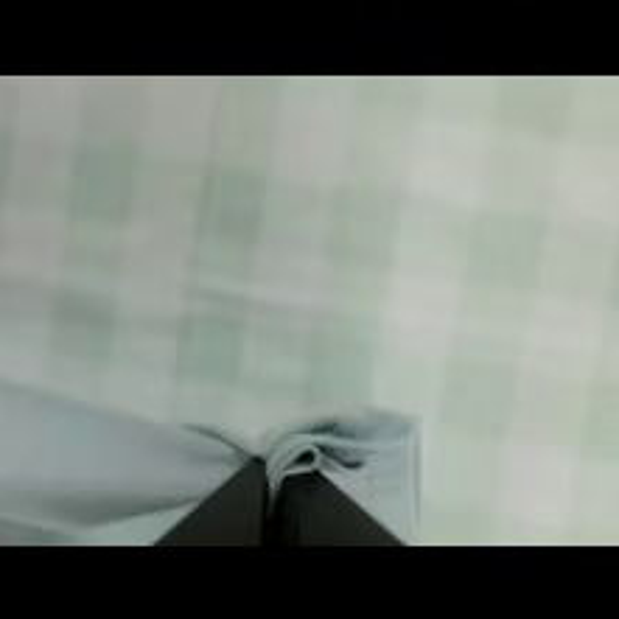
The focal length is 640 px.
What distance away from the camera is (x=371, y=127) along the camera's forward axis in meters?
0.381

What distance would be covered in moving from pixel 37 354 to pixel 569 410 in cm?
31.6

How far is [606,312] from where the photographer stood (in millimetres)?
371

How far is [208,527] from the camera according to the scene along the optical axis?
13.5 centimetres

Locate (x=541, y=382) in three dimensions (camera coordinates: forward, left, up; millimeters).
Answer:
(374, -132, -42)

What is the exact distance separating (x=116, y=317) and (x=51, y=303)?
0.136ft

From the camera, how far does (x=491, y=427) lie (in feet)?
1.228

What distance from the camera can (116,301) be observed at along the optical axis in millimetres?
385

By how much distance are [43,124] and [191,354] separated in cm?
16.6

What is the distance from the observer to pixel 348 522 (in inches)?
5.54

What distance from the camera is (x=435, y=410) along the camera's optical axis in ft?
1.233

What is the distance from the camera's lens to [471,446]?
1.227 ft

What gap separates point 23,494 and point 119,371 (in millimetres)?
90

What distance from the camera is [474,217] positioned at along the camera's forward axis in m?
0.377

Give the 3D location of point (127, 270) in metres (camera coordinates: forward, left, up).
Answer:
(0.385, 0.110, 0.024)

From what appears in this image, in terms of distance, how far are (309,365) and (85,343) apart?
137mm

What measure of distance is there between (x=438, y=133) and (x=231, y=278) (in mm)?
145

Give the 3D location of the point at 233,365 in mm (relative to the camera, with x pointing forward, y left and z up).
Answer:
(382, 45, -34)
